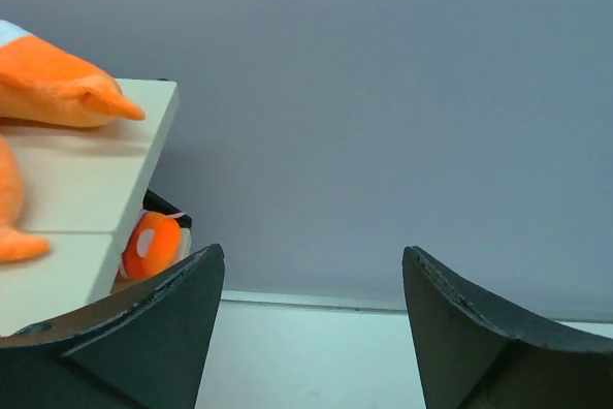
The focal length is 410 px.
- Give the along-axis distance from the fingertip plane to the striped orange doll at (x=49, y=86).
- 171 mm from the fingertips.
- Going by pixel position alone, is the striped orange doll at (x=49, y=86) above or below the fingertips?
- The striped orange doll at (x=49, y=86) appears above the fingertips in the camera image.
